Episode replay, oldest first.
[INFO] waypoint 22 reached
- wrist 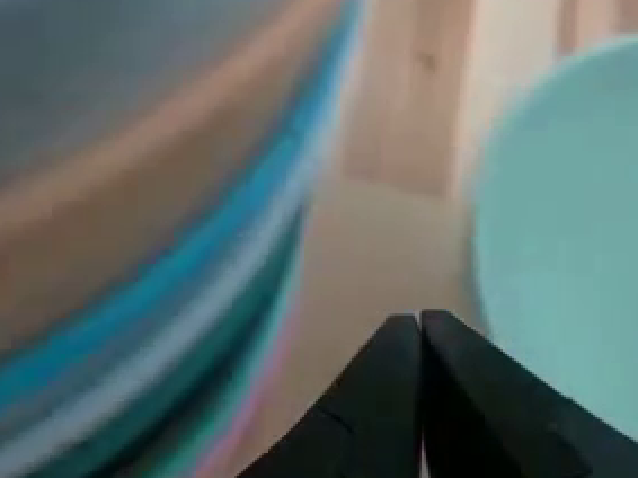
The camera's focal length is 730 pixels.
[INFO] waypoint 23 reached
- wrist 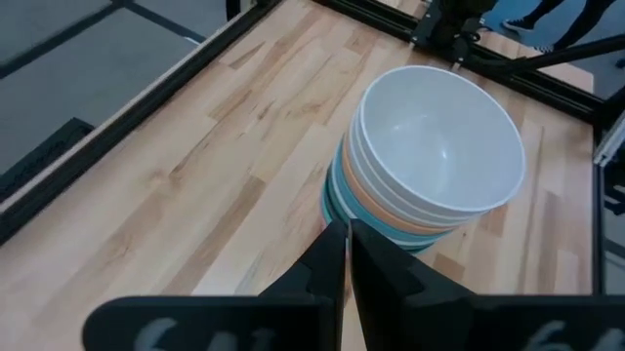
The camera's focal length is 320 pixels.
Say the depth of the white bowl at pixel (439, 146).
That's 32.0 centimetres.
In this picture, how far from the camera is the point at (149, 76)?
168.1 centimetres.
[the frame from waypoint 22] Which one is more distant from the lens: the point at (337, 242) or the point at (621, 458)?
Looks like the point at (337, 242).
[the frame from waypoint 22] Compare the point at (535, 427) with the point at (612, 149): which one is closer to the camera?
It's the point at (535, 427).
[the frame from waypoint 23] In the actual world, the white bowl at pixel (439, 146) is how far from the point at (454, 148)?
Best guess: 1.4 centimetres.
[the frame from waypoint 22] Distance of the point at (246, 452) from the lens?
The camera is 21.5 centimetres from the point at (246, 452).
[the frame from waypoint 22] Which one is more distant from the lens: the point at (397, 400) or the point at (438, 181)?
Looks like the point at (438, 181).
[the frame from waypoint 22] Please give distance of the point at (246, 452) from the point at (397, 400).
Straight line: 14.9 centimetres.
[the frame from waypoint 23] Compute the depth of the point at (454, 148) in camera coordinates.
Roughly 31.5 centimetres.
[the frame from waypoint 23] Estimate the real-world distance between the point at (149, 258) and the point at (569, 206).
They're about 66.5 centimetres apart.
